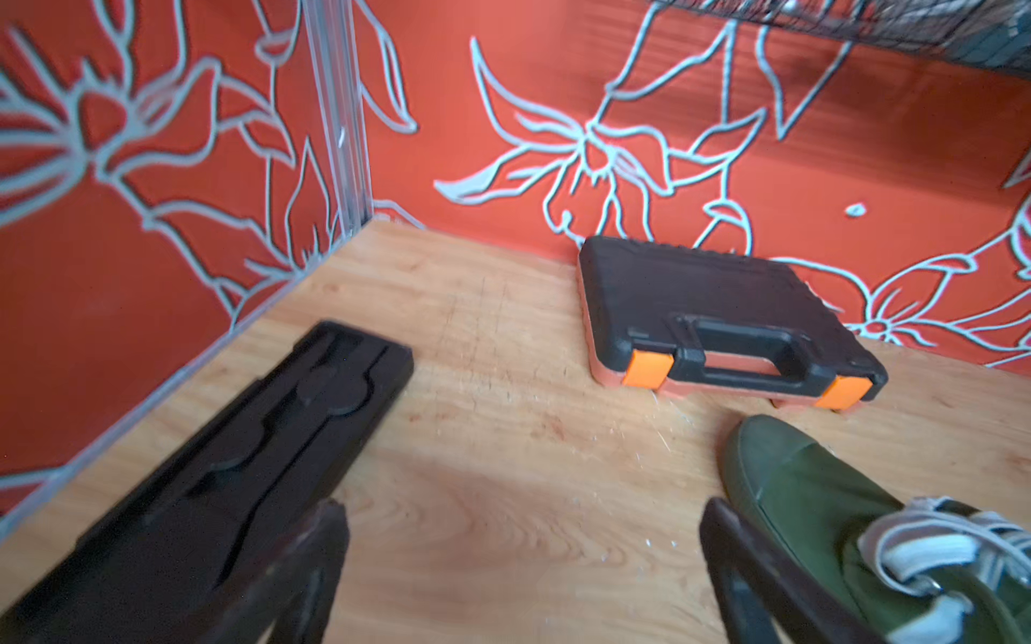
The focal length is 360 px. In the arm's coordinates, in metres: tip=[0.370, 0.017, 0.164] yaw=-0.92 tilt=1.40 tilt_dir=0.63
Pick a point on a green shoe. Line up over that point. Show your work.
Green shoe: at (925, 566)
Where the gripper would land: below the picture
Offset right in the picture ≈ 0.216 m
Offset up in the picture ≈ 0.028 m
Picture right, in the arm's axes = (cos(yaw), sin(yaw)) = (cos(-0.92), sin(-0.92)) = (0.606, -0.796)
Picture up, in the arm's axes = (-sin(yaw), cos(yaw)) = (0.796, 0.606)
Move = offset right × picture right + offset up × picture up = 0.216 × (0.606, -0.796) + 0.028 × (0.796, 0.606) = (0.153, -0.155) m
New position = tip + move = (0.370, 0.017) + (0.153, -0.155) = (0.523, -0.138) m
Length of the move = √(0.153² + (-0.155)²) = 0.218 m
Lined up to begin with (within 0.02 m)? 0.218 ≥ 0.02, so no
